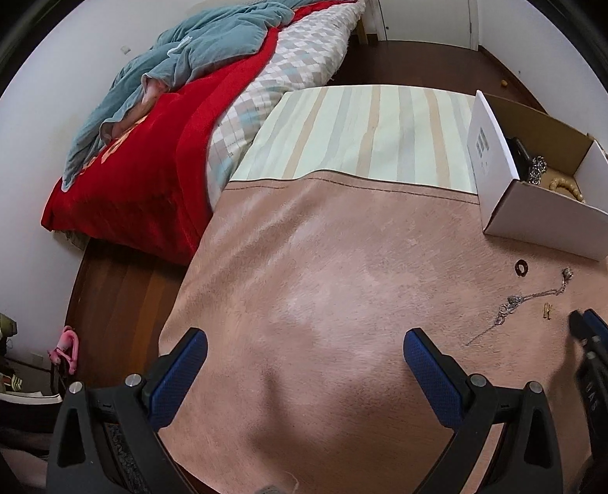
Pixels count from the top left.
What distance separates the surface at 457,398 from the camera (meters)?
The surface at 457,398 sits about 0.055 m away.
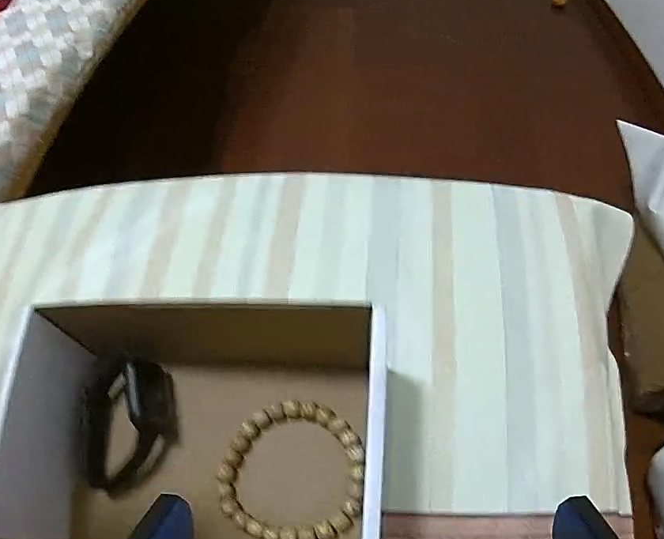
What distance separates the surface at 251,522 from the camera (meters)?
The surface at 251,522 sits about 0.214 m away.
